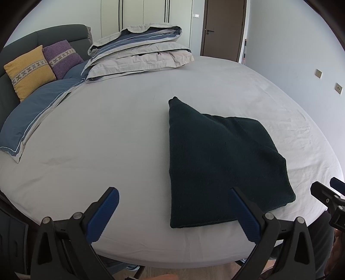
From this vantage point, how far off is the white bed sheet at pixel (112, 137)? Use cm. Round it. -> 31 centimeters
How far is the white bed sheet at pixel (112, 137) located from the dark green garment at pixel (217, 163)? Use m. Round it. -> 0.25 meters
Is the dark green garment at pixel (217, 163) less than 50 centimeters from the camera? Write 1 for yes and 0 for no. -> 1
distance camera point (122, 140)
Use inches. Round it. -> 12 inches
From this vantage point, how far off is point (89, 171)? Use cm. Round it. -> 24 centimeters
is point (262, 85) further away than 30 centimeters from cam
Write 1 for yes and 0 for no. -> 1
